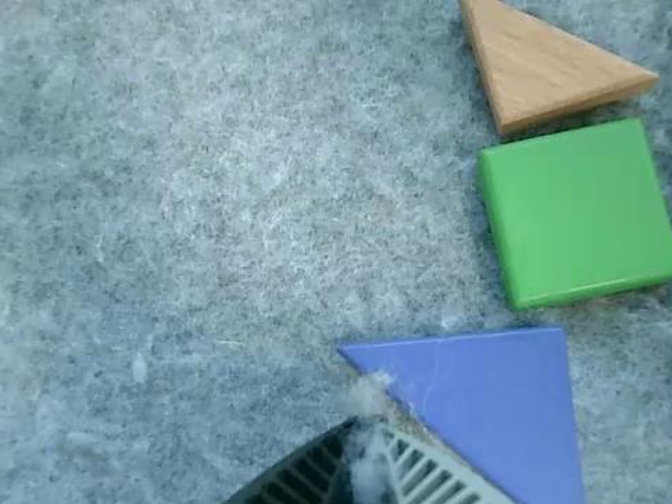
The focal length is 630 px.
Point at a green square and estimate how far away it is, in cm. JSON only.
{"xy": [578, 211], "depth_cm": 13.0}
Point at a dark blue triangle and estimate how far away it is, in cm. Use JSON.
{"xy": [492, 408], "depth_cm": 12.7}
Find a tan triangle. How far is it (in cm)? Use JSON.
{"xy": [547, 67], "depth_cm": 13.4}
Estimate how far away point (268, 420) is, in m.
0.14
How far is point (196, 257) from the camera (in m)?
0.15
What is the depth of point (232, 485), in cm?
13.9
